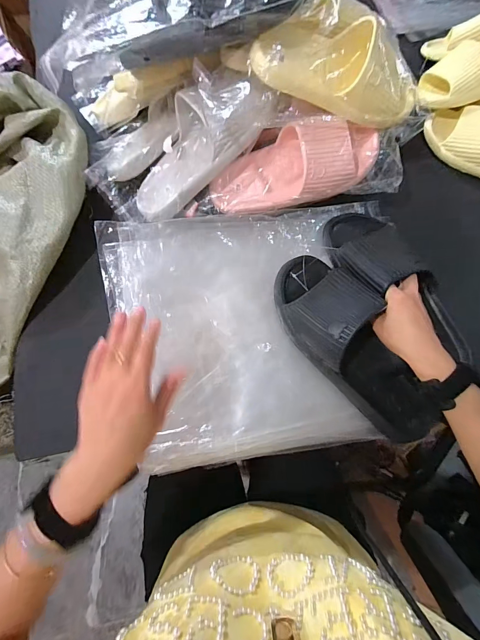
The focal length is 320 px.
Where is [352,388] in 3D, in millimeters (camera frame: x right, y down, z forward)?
(145, 89, 415)

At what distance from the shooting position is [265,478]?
650 millimetres

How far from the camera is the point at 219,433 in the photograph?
393 millimetres

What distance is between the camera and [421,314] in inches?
14.93

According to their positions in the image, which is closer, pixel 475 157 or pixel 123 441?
pixel 123 441

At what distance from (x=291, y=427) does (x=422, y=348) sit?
7.12 inches

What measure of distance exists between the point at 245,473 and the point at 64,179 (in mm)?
602

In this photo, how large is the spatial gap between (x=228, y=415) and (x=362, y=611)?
22.1 centimetres

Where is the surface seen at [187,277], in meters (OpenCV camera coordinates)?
(-0.071, -0.058, 0.439)

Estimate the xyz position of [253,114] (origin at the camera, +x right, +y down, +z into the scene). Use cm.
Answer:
(1.8, -28.3, 45.3)

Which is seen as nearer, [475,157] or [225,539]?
[225,539]

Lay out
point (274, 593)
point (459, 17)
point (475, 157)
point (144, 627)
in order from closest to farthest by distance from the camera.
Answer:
point (144, 627) → point (274, 593) → point (475, 157) → point (459, 17)

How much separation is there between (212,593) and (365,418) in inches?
10.30

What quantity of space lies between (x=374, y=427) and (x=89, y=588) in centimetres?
114.8

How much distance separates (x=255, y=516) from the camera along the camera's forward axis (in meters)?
0.441

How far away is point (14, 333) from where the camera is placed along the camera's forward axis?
46.0 centimetres

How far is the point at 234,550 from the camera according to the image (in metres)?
0.334

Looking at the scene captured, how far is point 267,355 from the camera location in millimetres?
426

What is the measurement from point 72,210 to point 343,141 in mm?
394

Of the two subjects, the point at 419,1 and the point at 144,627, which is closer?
the point at 144,627

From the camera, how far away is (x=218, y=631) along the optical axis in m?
0.220

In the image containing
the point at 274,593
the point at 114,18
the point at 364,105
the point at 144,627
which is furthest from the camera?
the point at 364,105

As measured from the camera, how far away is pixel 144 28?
36.8 cm
